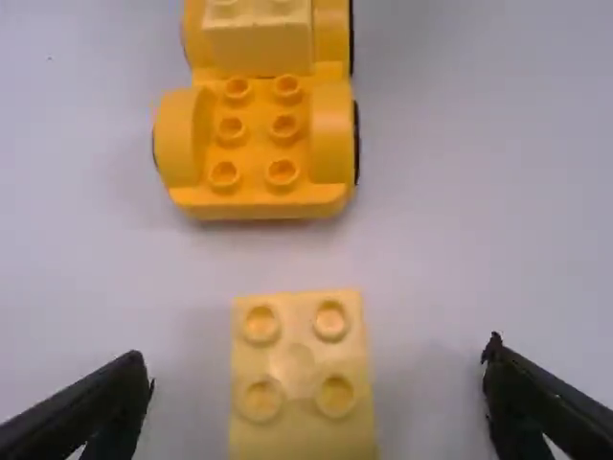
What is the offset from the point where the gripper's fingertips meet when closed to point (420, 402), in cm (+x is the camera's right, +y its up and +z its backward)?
(2.8, -1.1, -0.4)

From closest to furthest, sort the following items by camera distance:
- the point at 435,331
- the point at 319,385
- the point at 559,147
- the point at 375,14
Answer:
the point at 319,385 → the point at 435,331 → the point at 559,147 → the point at 375,14

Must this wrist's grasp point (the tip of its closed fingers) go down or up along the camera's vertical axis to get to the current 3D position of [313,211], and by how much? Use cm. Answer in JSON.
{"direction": "up", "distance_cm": 4.1}

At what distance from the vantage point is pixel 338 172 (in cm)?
10.3

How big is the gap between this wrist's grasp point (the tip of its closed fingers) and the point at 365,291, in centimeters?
2.8

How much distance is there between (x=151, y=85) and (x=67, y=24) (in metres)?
0.064

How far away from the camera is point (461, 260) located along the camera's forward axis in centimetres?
11.5

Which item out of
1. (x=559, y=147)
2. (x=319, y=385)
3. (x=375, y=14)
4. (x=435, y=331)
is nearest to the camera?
(x=319, y=385)

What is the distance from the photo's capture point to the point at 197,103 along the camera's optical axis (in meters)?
0.106

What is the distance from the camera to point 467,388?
0.100 meters

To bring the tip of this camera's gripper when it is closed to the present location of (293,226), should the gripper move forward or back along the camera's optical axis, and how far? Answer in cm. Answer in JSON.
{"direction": "forward", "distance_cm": 2.8}

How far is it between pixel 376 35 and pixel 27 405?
7.02 inches

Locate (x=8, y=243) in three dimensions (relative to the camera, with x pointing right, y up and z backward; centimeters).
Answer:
(-10.5, -0.3, -12.6)

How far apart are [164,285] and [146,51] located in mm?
109

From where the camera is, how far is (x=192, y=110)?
0.338ft

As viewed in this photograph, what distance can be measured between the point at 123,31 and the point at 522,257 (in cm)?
18.9

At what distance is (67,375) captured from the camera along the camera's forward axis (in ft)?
0.352

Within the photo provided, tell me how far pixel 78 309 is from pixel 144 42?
0.119 metres

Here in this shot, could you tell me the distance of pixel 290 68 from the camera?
119 mm

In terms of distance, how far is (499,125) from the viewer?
0.135 meters

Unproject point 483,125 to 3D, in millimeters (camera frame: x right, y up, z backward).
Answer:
(61, 39, -135)

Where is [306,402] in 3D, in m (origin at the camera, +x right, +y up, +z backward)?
(-0.002, -0.037, -0.081)

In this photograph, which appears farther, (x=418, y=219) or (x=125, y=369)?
(x=418, y=219)

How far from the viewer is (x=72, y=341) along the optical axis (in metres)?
0.111

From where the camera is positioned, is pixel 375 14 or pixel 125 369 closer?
pixel 125 369

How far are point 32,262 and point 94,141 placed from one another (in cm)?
5.0

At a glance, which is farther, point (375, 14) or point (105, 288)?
point (375, 14)
